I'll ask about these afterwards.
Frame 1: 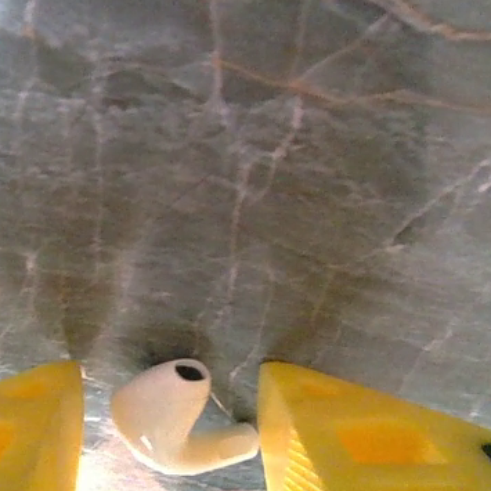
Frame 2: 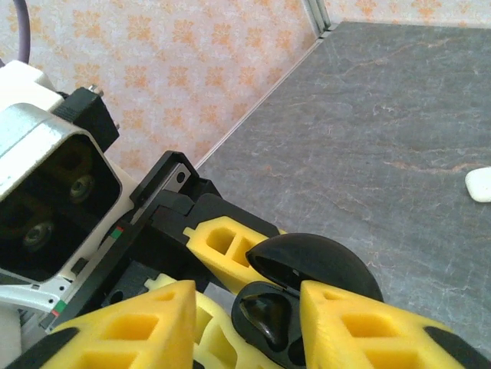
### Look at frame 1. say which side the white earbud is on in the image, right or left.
Left.

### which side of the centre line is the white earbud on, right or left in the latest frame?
Right.

